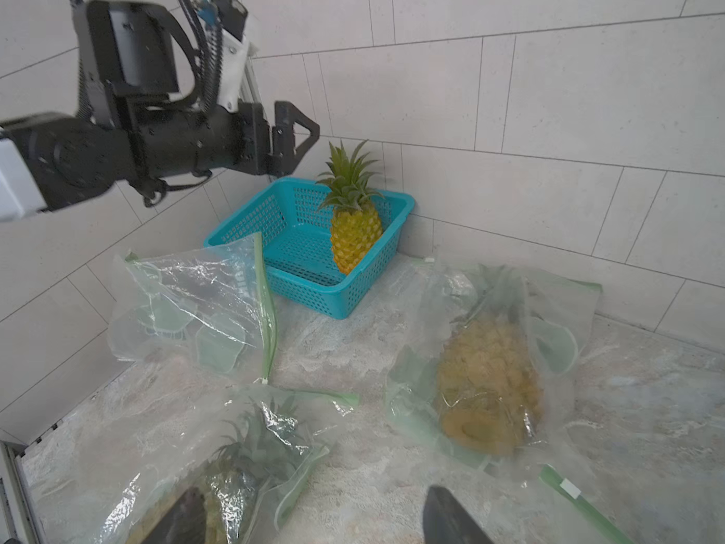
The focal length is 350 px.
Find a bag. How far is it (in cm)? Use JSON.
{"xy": [479, 378], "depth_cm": 36.4}
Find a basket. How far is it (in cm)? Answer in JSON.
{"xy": [282, 213], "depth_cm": 81.4}
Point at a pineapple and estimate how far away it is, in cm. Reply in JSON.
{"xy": [354, 230], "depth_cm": 59.5}
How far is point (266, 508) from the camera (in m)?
0.429
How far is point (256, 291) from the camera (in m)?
0.611
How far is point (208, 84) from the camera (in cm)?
31.8
